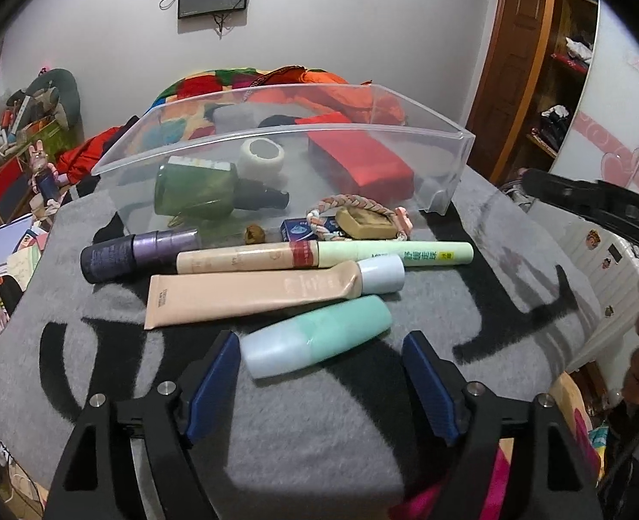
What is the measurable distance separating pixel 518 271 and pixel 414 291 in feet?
0.36

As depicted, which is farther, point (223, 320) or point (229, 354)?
point (223, 320)

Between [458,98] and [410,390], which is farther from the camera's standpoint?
[458,98]

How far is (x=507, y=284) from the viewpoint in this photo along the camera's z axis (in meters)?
0.16

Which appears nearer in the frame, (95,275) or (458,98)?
(95,275)

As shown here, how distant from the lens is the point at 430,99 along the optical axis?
178.5 cm

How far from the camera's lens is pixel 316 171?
0.16 meters

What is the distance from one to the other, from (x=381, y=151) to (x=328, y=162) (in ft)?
0.12

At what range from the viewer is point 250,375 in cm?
10.8

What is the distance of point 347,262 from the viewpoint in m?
0.14

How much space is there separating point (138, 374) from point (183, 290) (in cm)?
5.2

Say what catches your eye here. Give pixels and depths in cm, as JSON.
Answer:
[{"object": "mint-green bottle", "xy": [318, 335], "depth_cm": 10.8}, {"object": "grey blanket", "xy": [305, 423], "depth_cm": 9.4}]

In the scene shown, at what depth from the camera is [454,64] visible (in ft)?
5.02

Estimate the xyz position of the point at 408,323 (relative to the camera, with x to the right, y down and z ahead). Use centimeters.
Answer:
(4.7, 3.3, 13.2)

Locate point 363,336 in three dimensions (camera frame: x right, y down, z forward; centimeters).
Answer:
(2.0, 3.4, 11.5)

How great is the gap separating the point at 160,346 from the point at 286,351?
6.8 centimetres

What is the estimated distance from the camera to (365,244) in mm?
153

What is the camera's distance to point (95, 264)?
0.399ft
